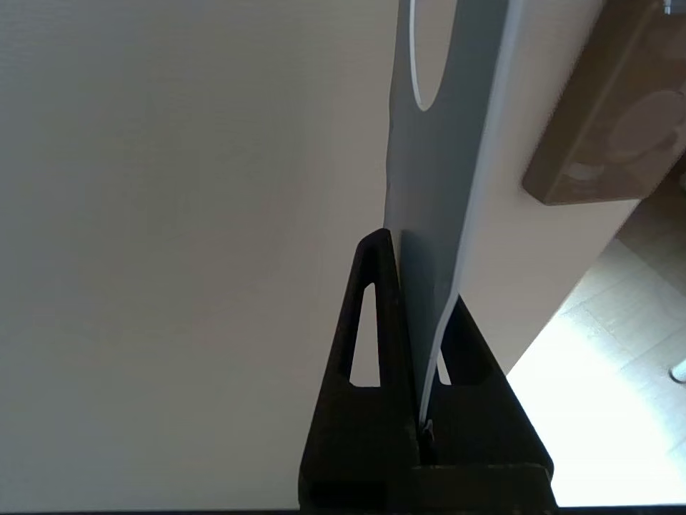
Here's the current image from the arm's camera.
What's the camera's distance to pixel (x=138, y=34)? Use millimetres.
154mm.

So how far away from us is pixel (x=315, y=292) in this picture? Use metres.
0.295m.

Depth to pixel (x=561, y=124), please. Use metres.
0.225m.

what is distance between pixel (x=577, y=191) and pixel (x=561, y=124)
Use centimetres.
4.2cm.

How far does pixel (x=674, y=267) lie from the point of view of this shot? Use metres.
1.429m.

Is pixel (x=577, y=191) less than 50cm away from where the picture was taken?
Yes.

